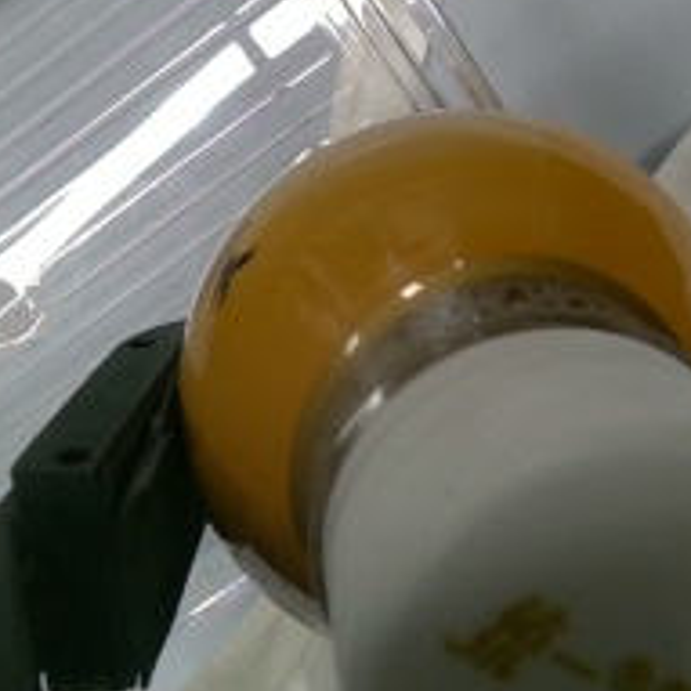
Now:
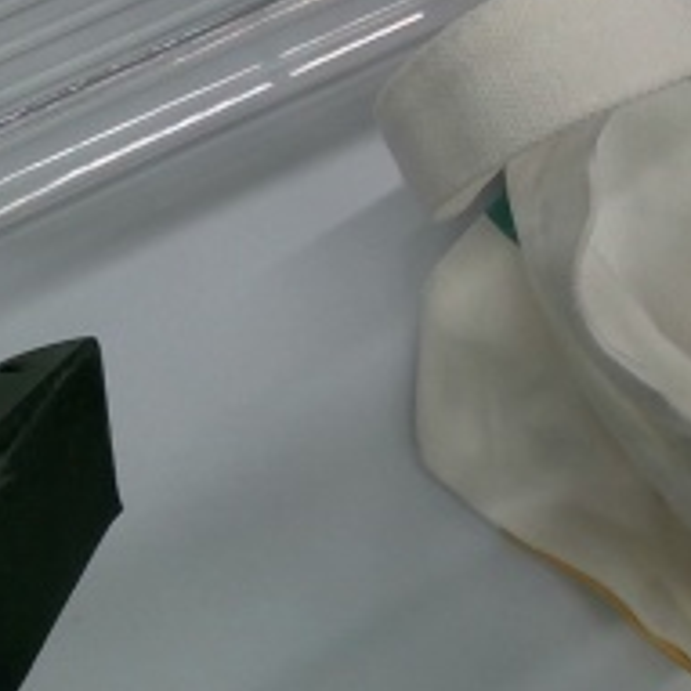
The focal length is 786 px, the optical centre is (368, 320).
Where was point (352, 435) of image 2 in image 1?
out of view
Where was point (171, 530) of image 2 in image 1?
out of view
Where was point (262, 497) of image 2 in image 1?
out of view
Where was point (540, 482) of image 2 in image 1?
out of view
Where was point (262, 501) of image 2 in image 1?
out of view
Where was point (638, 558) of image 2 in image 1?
out of view
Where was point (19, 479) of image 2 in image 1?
on the gripper
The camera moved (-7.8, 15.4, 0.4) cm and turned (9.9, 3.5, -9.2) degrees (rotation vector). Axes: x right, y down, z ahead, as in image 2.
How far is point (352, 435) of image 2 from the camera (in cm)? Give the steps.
Same point in image 1: out of view, so can't triangulate
Estimated depth ≈ 22.0 cm
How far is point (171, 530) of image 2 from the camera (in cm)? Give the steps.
Same point in image 1: out of view, so can't triangulate
Estimated depth ≈ 21.5 cm
